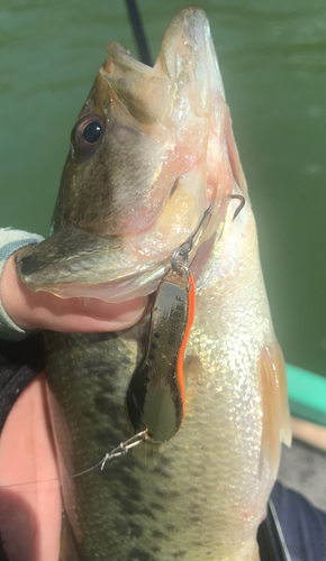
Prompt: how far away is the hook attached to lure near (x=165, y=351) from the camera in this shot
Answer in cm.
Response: ~19.7 cm.

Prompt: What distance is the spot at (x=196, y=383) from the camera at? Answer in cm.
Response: ~22.5 cm.

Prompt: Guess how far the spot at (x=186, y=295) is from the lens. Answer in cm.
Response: ~19.2 cm.

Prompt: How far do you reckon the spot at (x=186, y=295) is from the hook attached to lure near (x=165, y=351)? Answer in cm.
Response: ~2.2 cm.

